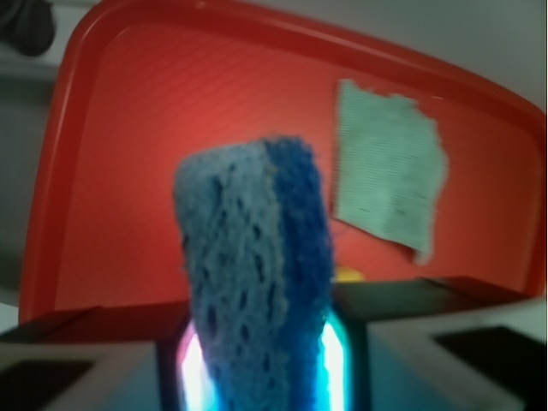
1. what is distance of pixel [522, 50] to the camera
Use mm. Number only.
203
2. For this image, determine the depth of pixel [373, 197]. Use mm. Number only.
192
3. Give the depth of pixel [304, 138] relative to the camera. Use mm. Number only.
192
4. Tell me how far it is between pixel [373, 197] and pixel [175, 125]. Use mm. Number only.
142
5. Taking depth into account, what's the distance between pixel [522, 50] and pixel [86, 258], in mm? Number only.
374
